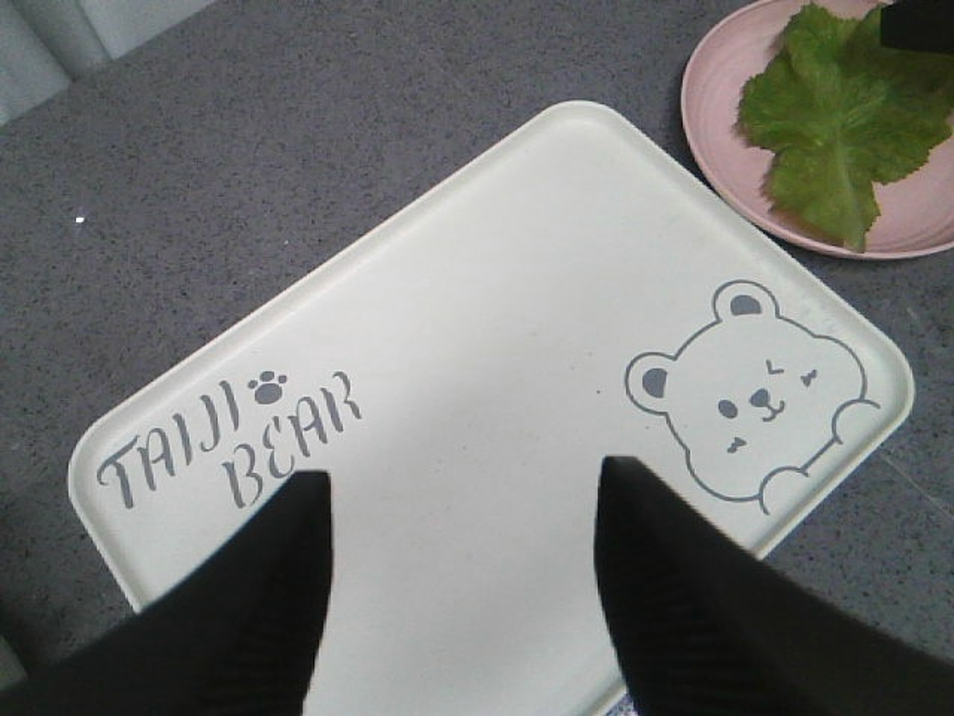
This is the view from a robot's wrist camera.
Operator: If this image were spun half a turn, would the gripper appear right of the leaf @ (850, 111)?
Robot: Yes.
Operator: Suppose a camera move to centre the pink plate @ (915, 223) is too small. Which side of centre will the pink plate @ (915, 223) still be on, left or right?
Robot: Right.
